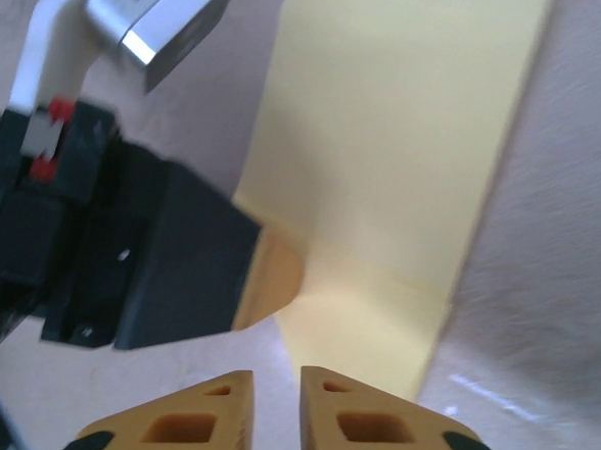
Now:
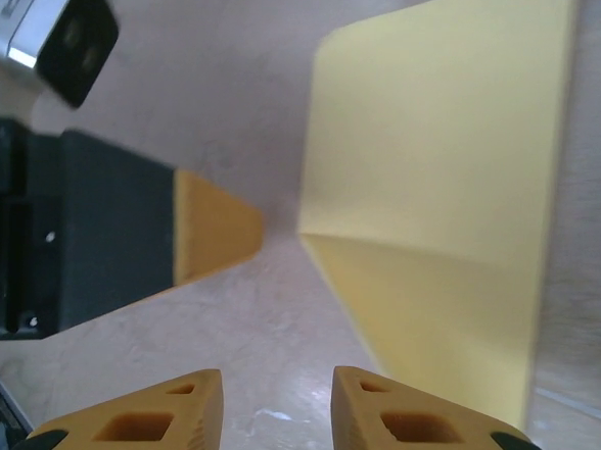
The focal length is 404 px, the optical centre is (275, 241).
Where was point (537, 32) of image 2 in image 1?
out of view
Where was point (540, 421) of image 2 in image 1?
[450, 407]
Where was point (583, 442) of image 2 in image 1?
[487, 430]
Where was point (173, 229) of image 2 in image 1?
moved
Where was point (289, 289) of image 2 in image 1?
hidden
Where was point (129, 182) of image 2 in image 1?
moved
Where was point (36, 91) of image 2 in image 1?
moved
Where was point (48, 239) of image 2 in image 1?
moved
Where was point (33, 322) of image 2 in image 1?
moved
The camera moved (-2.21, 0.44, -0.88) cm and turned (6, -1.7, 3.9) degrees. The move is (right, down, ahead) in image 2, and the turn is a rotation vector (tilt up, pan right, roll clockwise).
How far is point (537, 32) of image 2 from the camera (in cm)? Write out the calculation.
Match in image 1: out of view, so can't triangulate
Depth ≈ 14.2 cm
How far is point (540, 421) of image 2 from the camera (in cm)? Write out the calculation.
Match in image 1: (450, 407)
Lens distortion: small
With the camera's turn undone = (450, 407) rotated by (-6, 1.7, -3.9) degrees = (487, 448)
Shift in x = 487 - 540 = -53 px
Pixels from centre = 487 - 275 = 212 px
Depth = (focal length * move right - pixels from centre * move ahead) / shift = (404 * (-2.21) - 212 * (-0.88)) / (-53) = (-892.84 - (-186.56)) / (-53) = -706.28 / (-53) = 13.3 cm
